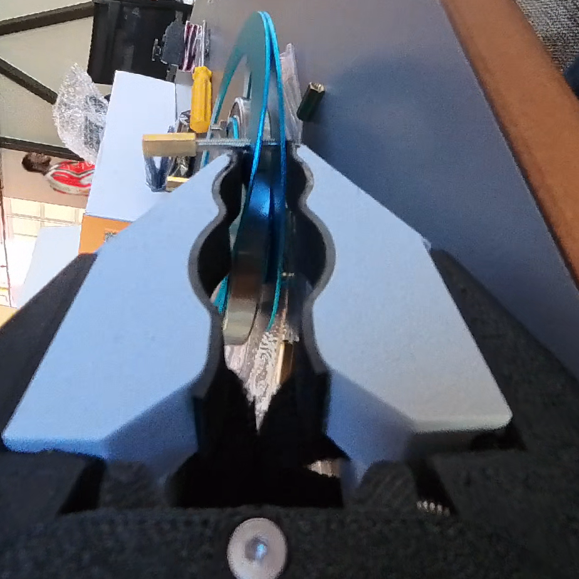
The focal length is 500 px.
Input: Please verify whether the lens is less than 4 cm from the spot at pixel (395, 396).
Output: no
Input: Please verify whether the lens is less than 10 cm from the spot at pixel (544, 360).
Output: yes
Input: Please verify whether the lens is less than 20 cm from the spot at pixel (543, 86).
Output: yes
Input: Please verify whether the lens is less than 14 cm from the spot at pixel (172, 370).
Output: yes
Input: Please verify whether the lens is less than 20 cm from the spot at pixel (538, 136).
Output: yes
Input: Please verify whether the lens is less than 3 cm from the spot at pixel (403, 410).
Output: no
